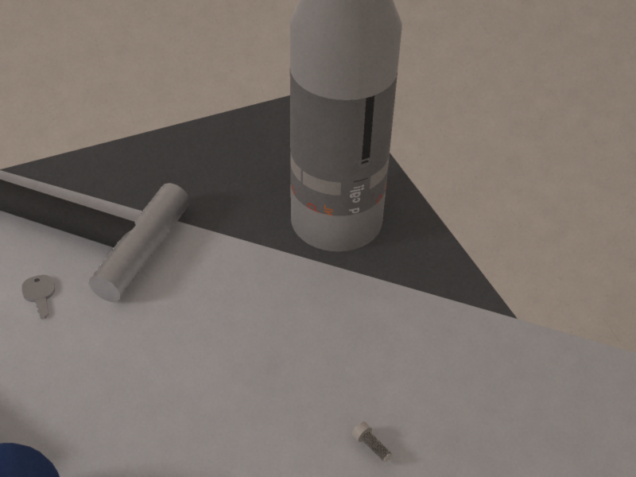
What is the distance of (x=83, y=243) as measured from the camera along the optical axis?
0.707 meters

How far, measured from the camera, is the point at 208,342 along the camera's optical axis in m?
0.641

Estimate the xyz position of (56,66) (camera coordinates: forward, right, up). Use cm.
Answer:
(241.5, -71.3, 47.0)

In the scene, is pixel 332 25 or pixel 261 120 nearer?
pixel 332 25

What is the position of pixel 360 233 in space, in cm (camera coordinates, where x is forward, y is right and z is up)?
(69.8, 3.4, 0.4)

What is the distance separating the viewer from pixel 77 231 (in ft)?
2.284

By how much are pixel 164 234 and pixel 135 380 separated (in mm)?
131

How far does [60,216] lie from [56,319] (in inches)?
3.51

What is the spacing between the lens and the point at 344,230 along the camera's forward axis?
27.15 inches

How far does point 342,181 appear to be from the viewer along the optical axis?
65.2cm

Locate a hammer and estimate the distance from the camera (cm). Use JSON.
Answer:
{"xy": [103, 230], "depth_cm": 68.7}

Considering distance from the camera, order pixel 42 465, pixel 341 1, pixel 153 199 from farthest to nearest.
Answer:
pixel 153 199 > pixel 341 1 > pixel 42 465

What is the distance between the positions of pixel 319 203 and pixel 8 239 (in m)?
0.253

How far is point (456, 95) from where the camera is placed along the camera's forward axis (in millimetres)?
2355

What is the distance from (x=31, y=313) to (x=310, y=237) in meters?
0.220

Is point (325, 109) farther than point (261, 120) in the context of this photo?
No

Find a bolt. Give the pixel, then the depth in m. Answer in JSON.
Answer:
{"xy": [370, 440], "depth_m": 0.576}

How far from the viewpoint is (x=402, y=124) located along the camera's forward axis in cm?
226.7

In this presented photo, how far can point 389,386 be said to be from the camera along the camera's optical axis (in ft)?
2.024
